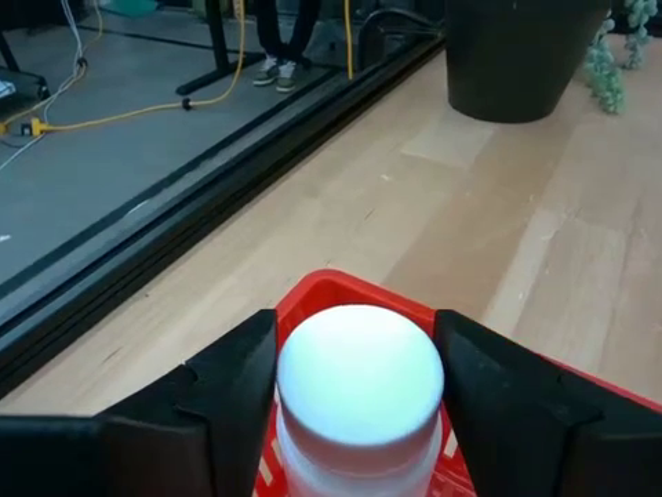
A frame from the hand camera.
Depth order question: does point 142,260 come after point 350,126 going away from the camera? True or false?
False
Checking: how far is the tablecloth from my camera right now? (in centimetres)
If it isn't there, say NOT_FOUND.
NOT_FOUND
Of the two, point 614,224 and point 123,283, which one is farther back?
Point 614,224
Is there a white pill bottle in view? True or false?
True
